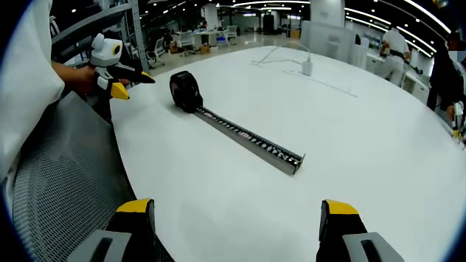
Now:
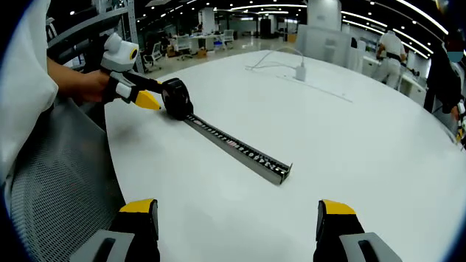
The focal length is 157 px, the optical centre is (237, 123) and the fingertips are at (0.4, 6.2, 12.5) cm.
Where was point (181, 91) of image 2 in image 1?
[190, 84]
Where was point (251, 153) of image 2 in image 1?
[264, 144]
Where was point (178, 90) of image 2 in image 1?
[187, 83]
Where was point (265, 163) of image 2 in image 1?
[278, 154]
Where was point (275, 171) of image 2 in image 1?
[288, 162]
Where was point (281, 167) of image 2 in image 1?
[294, 157]
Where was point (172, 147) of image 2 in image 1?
[182, 139]
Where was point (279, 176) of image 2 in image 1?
[292, 167]
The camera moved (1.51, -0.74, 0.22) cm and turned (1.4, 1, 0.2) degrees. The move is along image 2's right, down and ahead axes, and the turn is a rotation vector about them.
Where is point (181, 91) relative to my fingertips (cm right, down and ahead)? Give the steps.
In image 1: (190, 84)
Lens distortion: small
Without the rotation = (190, 84) rotated by (-1.4, -1, -0.2) degrees = (187, 88)
Shift in x = 187 − 181 = 6 px, too small to triangulate
Depth by eye ≈ 31.8 cm
Right of the camera ≈ -12.3 cm
Down from the camera ≈ -6.9 cm
From the fingertips = (right, down, depth) − fingertips = (-12.3, -6.9, 31.8) − (0.4, 6.2, 12.5) = (-12.7, -13.1, 19.3) cm
Between the fingers? no
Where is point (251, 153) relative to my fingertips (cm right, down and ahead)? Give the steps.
In image 1: (264, 144)
Lens distortion: small
Without the rotation = (264, 144) rotated by (-1.4, -1, -0.2) degrees = (261, 148)
Shift in x = 261 − 251 = 10 px
Pixels from centre = 261 − 237 = 24 px
Depth = (focal length × move right − pixels from centre × move ahead) / shift = (157 × 1.51 − 24 × 0.22) / 10 = (237.07 − 5.28) / 10 = 231.79 / 10 = 23.2 cm
Right of the camera = (x − centre x) × depth / focal length = (251 − 237) × 23.2 / 157 = 2.1 cm
Down from the camera = (y − centre y) × depth / focal length = (153 − 123) × 23.2 / 157 = 4.4 cm
From the fingertips = (right, down, depth) − fingertips = (2.1, 4.4, 23.2) − (0.4, 6.2, 12.5) = (1.7, -1.8, 10.7) cm
Between the fingers? no
